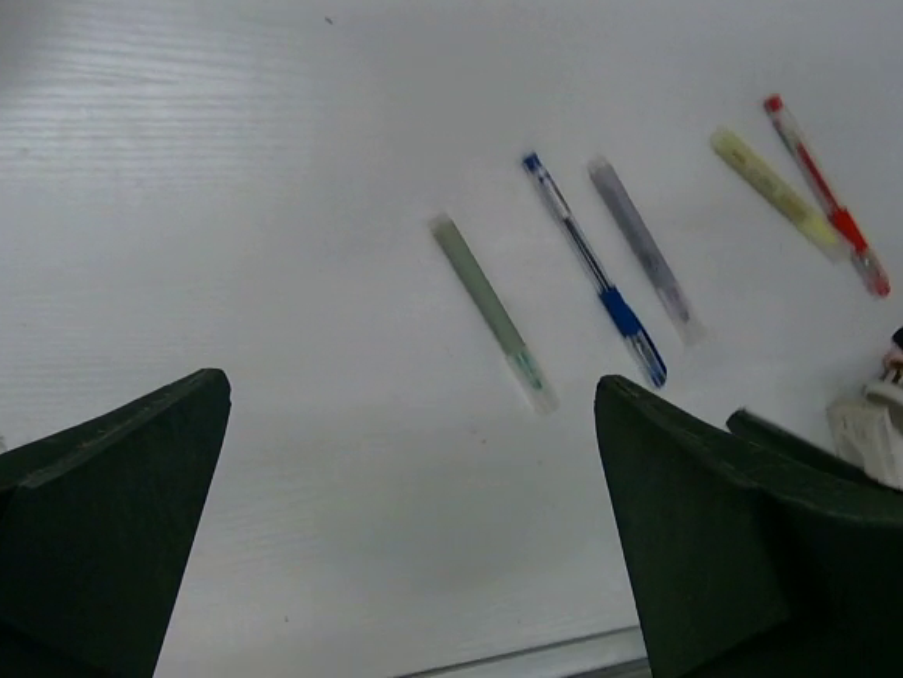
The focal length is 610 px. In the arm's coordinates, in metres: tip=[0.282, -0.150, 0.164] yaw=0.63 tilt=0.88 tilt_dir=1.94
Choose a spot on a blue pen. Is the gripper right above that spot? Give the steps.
Blue pen: at (639, 342)
Where the gripper would land: (325, 337)
Gap right in the image: about 0.170 m
Gap up in the image: about -0.005 m
Image right, in the arm's axes = (cos(yaw), sin(yaw)) = (cos(0.63), sin(0.63)) = (0.808, 0.589)
Image up, in the arm's axes = (-sin(yaw), cos(yaw)) = (-0.589, 0.808)
Move = gap right * image right + gap up * image up = 0.170 * (0.808, 0.589) + (-0.005) * (-0.589, 0.808) = (0.140, 0.096) m
Goal = tip + move = (0.282, -0.150) + (0.140, 0.096) = (0.422, -0.054) m
Distance to move = sqrt(0.140^2 + 0.096^2) = 0.170 m
Lined up (within 0.02 m)? 0.170 >= 0.02, so no
